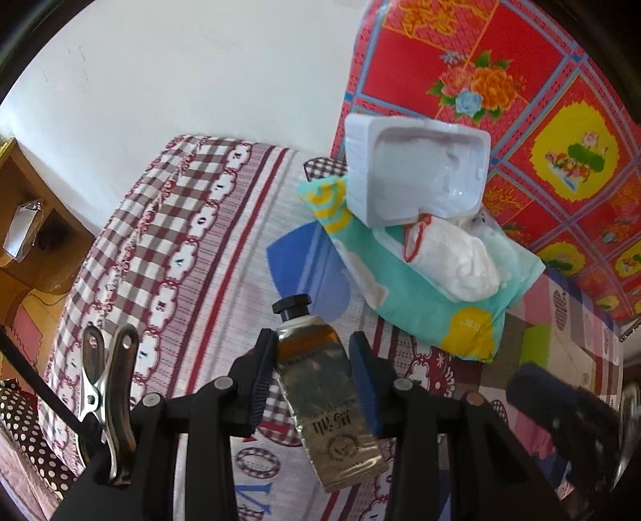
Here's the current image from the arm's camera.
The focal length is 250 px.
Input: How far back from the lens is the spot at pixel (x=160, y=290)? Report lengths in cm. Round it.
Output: Looks like 16 centimetres.
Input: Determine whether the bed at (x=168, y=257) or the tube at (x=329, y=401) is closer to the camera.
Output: Pretty sure it's the tube.
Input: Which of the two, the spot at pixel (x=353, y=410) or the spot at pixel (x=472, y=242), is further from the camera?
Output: The spot at pixel (x=472, y=242).
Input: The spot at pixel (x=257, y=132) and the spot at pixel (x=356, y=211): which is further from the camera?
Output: The spot at pixel (x=257, y=132) lies farther out.
